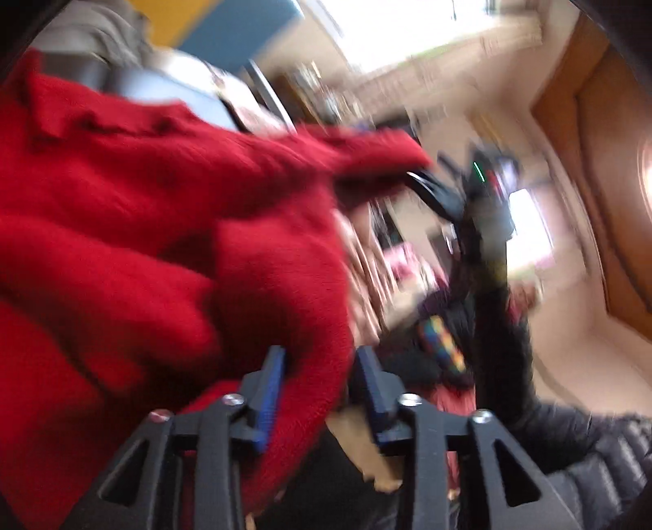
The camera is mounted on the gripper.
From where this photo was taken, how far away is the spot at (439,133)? 2531 millimetres, roughly.
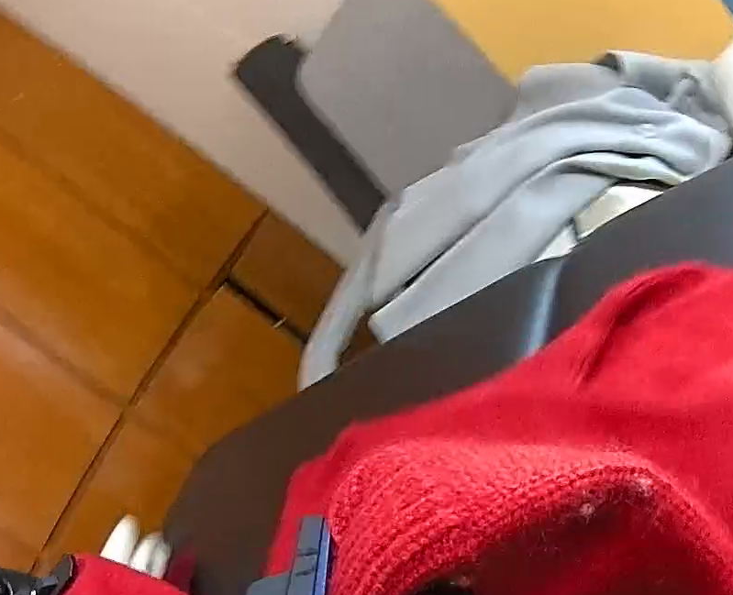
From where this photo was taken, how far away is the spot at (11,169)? 1228 millimetres, roughly.
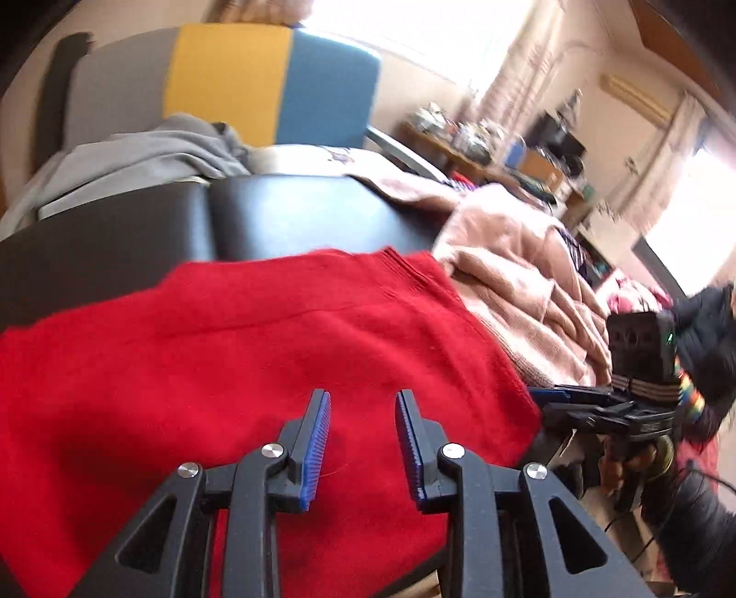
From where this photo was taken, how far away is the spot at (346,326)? 210 millimetres, roughly.
